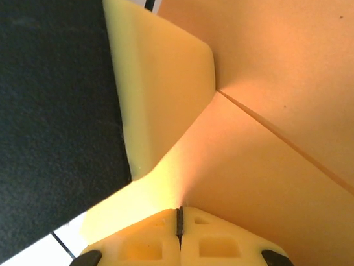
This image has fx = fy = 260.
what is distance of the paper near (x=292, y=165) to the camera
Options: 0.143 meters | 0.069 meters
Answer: 0.069 meters
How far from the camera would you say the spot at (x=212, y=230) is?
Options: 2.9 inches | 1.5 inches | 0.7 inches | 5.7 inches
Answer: 2.9 inches
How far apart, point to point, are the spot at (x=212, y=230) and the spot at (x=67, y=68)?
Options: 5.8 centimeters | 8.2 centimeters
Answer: 5.8 centimeters
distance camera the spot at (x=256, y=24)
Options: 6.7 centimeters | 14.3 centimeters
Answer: 6.7 centimeters
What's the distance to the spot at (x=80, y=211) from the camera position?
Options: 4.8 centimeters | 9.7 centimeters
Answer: 4.8 centimeters
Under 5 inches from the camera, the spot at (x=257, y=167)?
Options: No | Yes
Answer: Yes
